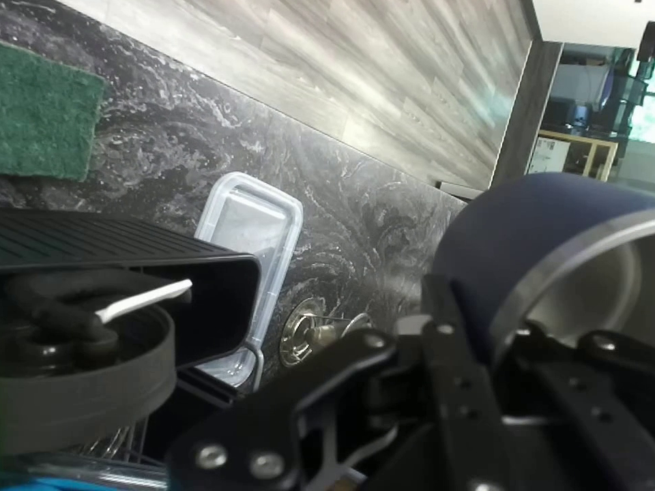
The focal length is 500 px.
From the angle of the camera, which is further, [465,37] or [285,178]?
[465,37]

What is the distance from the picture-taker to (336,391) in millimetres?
103

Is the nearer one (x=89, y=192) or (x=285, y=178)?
(x=89, y=192)

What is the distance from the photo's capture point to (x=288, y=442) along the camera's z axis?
8.9cm

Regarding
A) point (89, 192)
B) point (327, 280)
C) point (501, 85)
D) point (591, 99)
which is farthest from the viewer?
point (591, 99)

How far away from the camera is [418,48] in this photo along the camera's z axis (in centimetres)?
275.6

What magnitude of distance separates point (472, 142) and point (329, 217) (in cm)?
357.0

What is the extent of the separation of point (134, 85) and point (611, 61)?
5361 millimetres

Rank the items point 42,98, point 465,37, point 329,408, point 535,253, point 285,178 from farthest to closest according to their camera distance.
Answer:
1. point 465,37
2. point 285,178
3. point 42,98
4. point 535,253
5. point 329,408

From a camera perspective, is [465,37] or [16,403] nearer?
[16,403]

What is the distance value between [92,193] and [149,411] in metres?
0.258

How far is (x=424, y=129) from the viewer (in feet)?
10.193

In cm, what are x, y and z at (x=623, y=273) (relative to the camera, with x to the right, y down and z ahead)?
(11.6, 1.1, 18.7)

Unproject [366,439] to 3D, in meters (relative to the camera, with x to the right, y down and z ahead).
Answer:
(0.009, 0.047, 0.120)

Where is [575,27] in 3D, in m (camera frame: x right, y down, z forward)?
(2.214, -1.949, 4.326)

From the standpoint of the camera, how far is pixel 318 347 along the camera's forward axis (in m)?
0.690

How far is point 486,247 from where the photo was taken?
0.147m

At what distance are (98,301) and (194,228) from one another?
1.037ft

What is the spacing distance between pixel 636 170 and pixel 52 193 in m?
5.337

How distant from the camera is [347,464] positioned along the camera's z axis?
112 millimetres

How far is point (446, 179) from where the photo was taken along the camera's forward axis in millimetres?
3680

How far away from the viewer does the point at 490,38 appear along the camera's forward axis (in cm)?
366.7

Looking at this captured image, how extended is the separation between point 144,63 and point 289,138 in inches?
7.95
